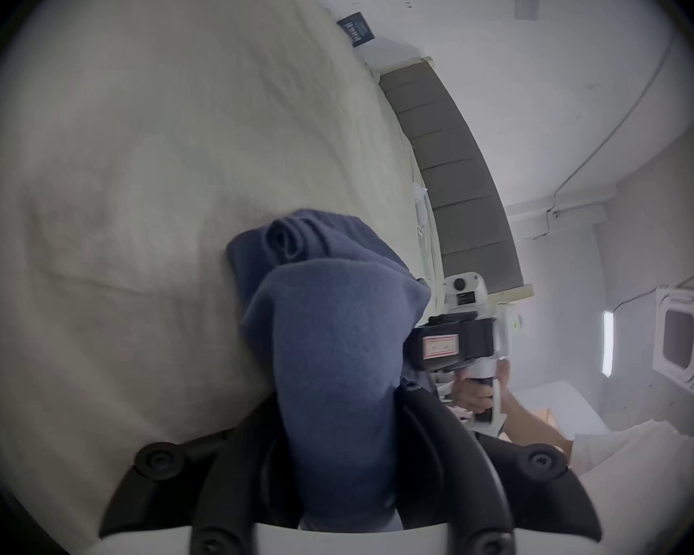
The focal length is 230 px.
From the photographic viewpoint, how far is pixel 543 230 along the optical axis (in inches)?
93.92

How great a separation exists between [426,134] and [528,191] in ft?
8.99

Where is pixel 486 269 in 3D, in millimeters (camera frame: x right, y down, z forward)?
(493, -26, 705)

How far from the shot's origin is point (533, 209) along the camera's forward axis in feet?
7.77

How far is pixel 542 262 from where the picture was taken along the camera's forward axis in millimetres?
2404

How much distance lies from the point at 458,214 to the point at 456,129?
1.146 ft

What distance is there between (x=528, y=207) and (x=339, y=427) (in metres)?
3.58

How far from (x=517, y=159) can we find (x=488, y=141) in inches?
28.57

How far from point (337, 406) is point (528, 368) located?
3714mm

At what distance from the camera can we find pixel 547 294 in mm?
2351

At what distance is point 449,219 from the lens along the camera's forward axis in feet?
2.44

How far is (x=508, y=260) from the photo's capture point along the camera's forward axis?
2.202 ft

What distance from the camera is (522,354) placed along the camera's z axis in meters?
2.46

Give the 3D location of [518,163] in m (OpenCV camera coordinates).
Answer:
(2.096, -1.385, 2.010)

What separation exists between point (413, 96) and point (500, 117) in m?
1.25

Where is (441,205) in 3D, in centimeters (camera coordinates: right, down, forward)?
(34.2, -25.8, 74.5)

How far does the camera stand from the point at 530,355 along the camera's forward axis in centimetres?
240.0

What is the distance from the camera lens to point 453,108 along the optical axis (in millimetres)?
681
